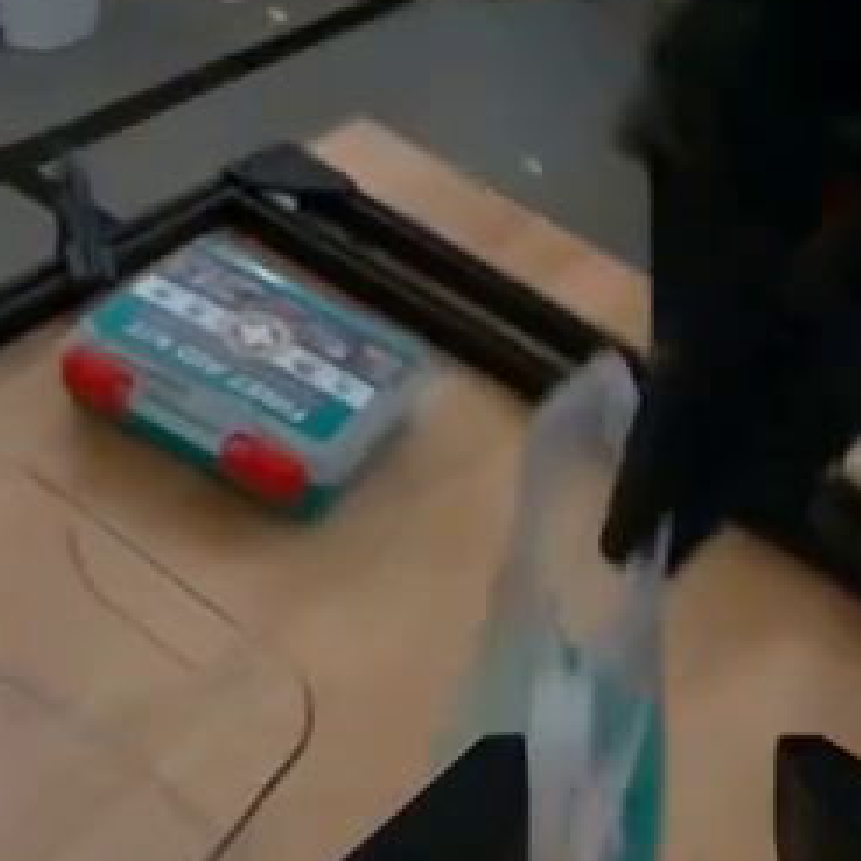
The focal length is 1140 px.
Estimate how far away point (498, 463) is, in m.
0.63
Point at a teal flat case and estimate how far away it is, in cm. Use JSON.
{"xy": [250, 362], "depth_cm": 54.4}
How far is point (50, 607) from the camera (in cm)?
48.5
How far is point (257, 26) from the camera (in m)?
2.55
